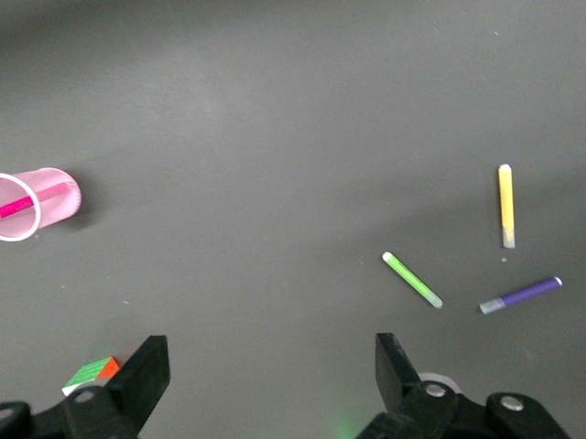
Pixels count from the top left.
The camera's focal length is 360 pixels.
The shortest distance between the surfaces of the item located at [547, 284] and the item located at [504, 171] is 2.9 inches.
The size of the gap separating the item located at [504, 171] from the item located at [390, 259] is 5.2 inches.
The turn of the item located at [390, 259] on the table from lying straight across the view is 43 degrees.
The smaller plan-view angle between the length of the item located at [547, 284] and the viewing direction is 61 degrees.
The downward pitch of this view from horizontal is 75 degrees.
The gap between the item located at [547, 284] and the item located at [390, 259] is 2.7 inches.
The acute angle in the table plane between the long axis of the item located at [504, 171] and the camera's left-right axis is 76 degrees.
